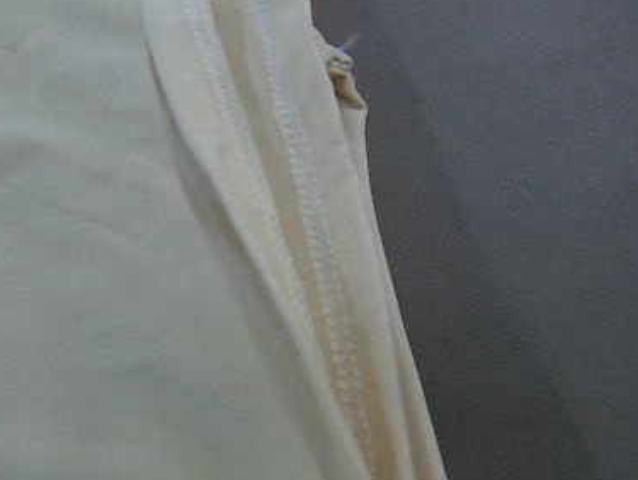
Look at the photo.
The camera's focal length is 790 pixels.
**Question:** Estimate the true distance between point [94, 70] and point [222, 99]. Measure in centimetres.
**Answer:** 5.7 centimetres

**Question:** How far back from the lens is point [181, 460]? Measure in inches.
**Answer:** 8.1 inches

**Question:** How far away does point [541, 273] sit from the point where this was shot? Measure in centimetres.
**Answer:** 21.0 centimetres

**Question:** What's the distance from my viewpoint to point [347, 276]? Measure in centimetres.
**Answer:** 20.5 centimetres

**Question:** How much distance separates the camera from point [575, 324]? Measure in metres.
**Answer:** 0.202 metres

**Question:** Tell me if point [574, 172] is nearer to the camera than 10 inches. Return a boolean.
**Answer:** true

